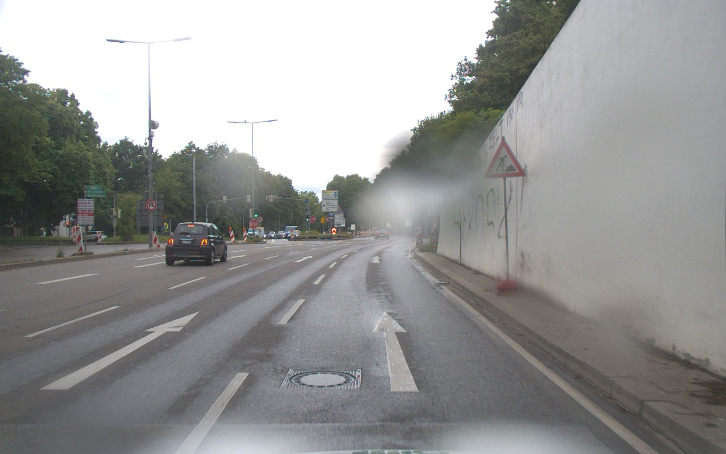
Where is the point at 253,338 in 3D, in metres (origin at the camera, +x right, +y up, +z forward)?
(-1.55, -1.47, 8.22)

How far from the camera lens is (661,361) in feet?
20.0

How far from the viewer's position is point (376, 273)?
61.2ft

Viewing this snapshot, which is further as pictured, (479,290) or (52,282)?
(52,282)

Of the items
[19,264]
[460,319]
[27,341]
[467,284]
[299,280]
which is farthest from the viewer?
[19,264]

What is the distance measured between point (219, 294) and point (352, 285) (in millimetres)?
3691

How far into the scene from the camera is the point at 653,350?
660 cm

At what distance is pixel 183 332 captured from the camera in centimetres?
850

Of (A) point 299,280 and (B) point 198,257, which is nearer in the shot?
(A) point 299,280

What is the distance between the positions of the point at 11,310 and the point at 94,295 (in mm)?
2232

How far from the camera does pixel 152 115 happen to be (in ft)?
114

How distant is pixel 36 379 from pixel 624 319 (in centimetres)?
669

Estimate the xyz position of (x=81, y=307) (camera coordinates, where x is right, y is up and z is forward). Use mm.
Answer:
(-5102, -1426, 10845)

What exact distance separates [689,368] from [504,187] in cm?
886

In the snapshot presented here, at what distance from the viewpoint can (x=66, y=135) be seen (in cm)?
7000

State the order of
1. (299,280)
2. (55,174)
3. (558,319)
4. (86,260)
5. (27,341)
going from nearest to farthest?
(27,341) → (558,319) → (299,280) → (86,260) → (55,174)

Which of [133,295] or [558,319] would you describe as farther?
[133,295]

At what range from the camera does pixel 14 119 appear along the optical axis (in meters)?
38.3

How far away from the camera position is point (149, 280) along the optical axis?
15803 mm

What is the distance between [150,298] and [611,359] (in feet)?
29.9

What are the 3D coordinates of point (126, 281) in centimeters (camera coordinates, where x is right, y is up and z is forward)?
(-624, -142, 1568)

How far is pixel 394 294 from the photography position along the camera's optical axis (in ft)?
43.4

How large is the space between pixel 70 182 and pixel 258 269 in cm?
5440
